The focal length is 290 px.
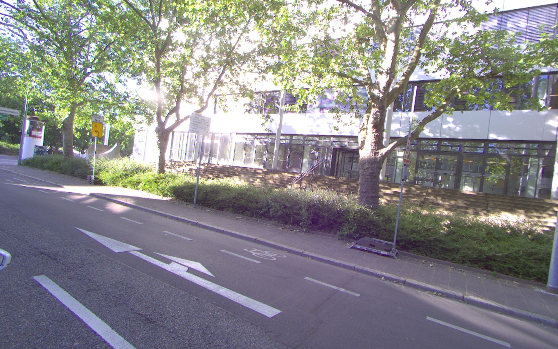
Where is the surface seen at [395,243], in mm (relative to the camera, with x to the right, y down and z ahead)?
(2876, 1478, 7160)

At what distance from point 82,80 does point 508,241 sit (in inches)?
952

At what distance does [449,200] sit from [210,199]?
11068 mm

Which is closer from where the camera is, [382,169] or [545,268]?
[545,268]

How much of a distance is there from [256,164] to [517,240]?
2501 centimetres

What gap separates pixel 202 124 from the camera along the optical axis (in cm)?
1115

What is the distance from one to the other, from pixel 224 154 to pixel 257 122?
48.2 ft

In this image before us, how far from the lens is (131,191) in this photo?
13.8 meters

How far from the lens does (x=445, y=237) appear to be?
301 inches

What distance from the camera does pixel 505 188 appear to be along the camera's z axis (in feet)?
55.1

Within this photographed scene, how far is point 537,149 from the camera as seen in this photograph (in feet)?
53.5

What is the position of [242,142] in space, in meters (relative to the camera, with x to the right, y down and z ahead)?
(-3.57, -3.64, 27.40)

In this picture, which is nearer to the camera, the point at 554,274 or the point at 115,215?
the point at 554,274

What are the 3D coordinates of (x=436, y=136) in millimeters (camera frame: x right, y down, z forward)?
(10115, -2840, 18626)

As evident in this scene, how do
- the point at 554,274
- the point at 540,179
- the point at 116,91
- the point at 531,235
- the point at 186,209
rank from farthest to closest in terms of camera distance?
the point at 116,91 > the point at 540,179 > the point at 186,209 > the point at 531,235 > the point at 554,274

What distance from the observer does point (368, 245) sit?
23.9ft

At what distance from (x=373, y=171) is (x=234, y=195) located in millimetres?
5237

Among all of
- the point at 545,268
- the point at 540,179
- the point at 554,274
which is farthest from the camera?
the point at 540,179

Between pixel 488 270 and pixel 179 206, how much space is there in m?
9.93

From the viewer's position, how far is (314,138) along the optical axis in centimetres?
2571

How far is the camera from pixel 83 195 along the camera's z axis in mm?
11960

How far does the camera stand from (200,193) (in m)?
11.8

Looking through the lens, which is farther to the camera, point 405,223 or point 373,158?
point 373,158
